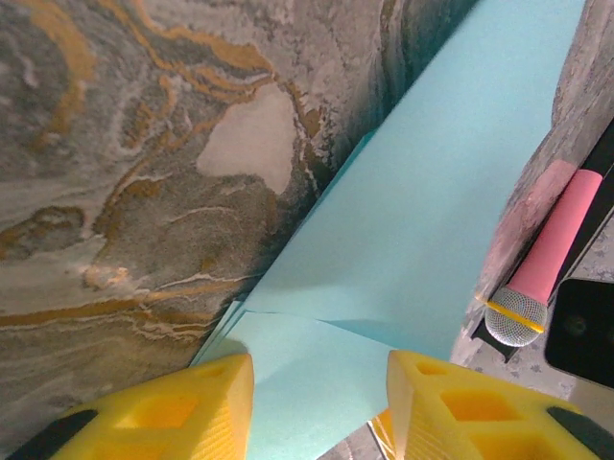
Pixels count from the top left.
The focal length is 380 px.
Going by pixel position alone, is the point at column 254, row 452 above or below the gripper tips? Below
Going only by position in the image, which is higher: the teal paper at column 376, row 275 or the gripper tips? The teal paper at column 376, row 275
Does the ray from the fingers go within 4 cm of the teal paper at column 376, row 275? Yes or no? Yes
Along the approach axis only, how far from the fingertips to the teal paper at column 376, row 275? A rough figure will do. 3 cm
